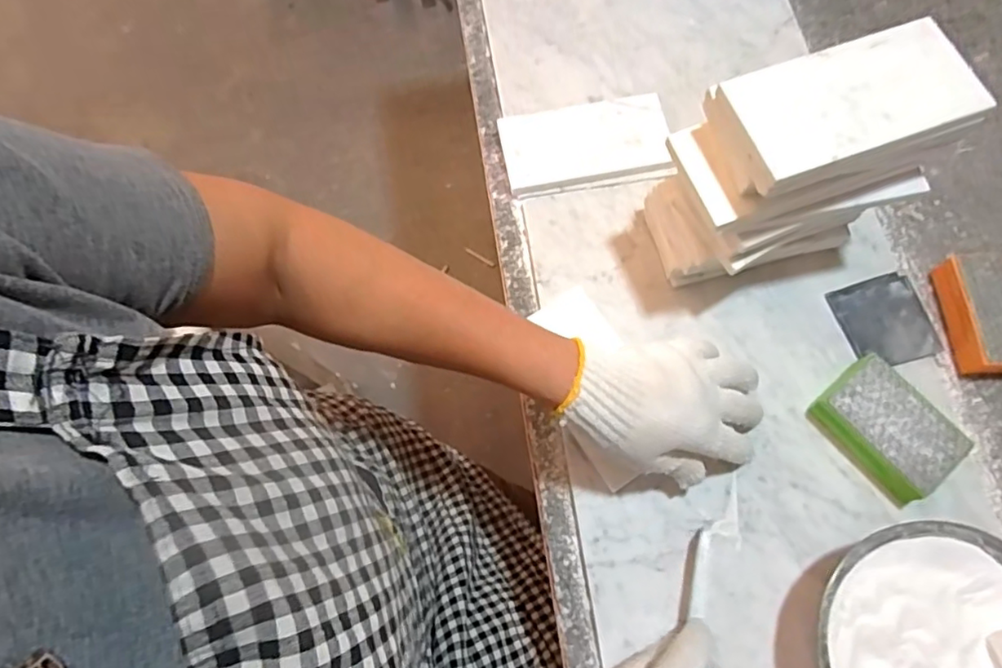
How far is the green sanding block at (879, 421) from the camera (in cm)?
44.0
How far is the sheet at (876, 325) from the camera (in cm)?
48.0
